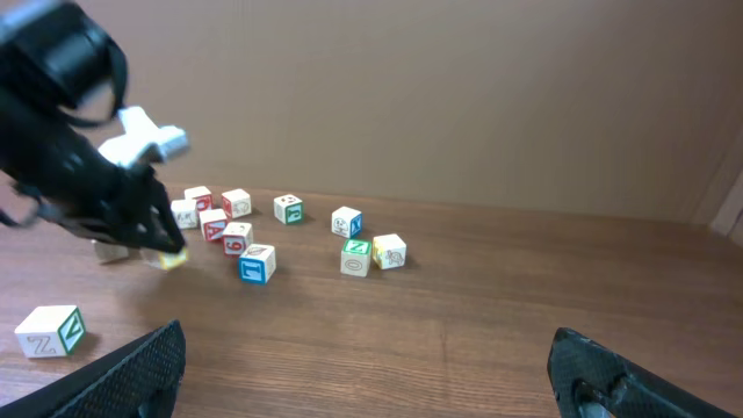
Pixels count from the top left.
**Question:** For this image, determine the depth of the bird cube at (x=50, y=332). Reply in plain English.
**Answer:** I'd say 29.4 centimetres.

**Question:** Pick the nearer of the baseball cube at (x=388, y=251) and the blue-lettered cube at (x=346, y=216). Reply in plain English.
**Answer:** The baseball cube is in front.

**Question:** Tell me if the baseball cube at (x=388, y=251) is wider than 7 centimetres.
**Answer:** No

